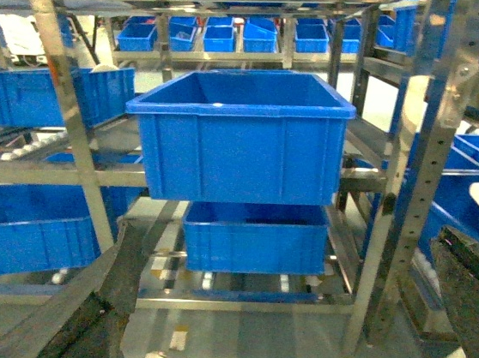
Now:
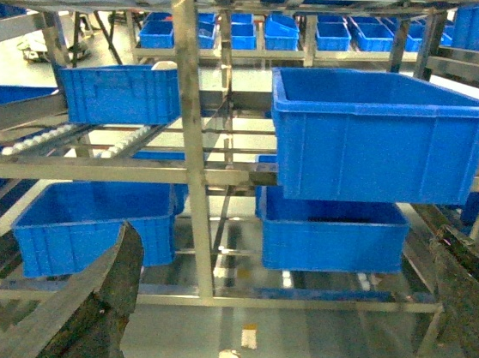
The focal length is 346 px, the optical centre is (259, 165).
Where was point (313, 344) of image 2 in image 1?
[242, 346]
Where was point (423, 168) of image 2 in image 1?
[280, 168]
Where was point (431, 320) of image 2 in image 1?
[349, 322]
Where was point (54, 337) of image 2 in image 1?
on the gripper
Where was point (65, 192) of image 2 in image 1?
[0, 194]
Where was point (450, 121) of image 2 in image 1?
[297, 121]
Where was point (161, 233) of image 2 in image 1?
[82, 234]
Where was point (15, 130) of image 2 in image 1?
out of view
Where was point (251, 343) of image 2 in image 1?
[180, 345]
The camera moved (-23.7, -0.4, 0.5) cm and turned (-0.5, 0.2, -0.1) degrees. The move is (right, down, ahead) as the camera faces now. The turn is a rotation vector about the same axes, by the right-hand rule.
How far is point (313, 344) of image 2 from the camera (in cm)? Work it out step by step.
In image 1: (242, 346)
Lens distortion: small
With the camera's turn undone = (242, 346) rotated by (0.5, -0.2, 0.1) degrees = (241, 342)
Disparity in x = 241 - 313 = -72 px
Pixels from centre = 241 - 259 = -18 px
Depth = (focal length × move right - pixels from centre × move ahead) / disparity = (346 × (-23.7) - (-18) × 0.5) / (-72) = (-8200.2 - (-9)) / (-72) = -8191.2 / (-72) = 113.8 cm
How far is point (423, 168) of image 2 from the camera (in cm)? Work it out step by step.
In image 1: (280, 168)
Lens distortion: small
With the camera's turn undone = (280, 168) rotated by (0.5, -0.2, 0.1) degrees = (279, 165)
Disparity in x = 279 - 423 = -144 px
Pixels from centre = 279 - 259 = 20 px
Depth = (focal length × move right - pixels from centre × move ahead) / disparity = (346 × (-23.7) - 20 × 0.5) / (-144) = (-8200.2 - 10) / (-144) = -8210.2 / (-144) = 57.0 cm
